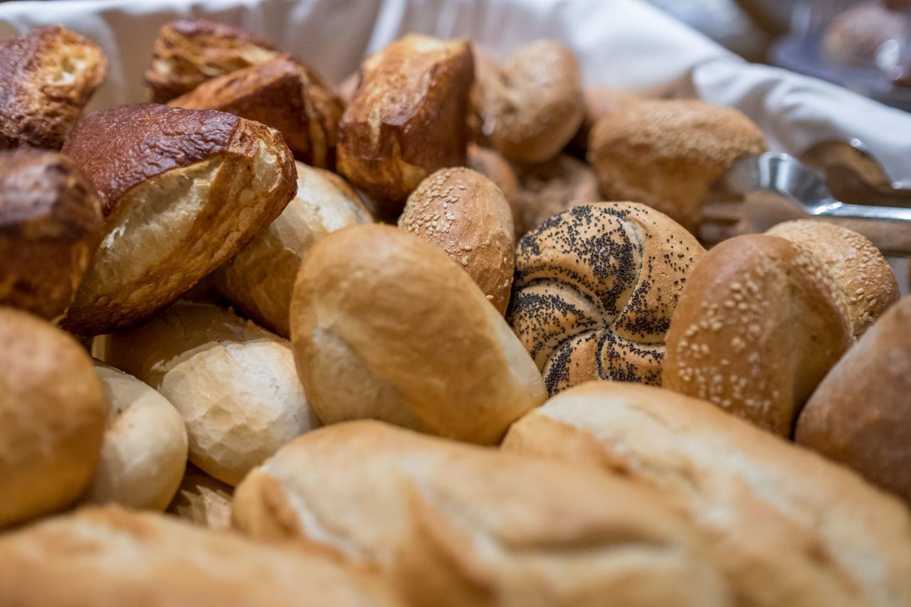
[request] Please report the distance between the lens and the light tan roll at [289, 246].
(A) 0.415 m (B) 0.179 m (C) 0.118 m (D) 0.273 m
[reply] (A)
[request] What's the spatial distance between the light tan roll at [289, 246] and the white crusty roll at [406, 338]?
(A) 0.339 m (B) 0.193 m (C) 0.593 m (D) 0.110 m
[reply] (D)
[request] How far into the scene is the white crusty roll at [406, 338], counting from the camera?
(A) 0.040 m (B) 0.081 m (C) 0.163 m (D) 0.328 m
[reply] (D)
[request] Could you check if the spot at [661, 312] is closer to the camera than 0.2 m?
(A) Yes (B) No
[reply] (B)
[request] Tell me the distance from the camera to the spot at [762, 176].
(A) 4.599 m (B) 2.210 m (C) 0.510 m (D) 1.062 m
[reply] (C)
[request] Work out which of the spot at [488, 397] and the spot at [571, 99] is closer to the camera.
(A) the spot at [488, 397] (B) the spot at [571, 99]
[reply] (A)
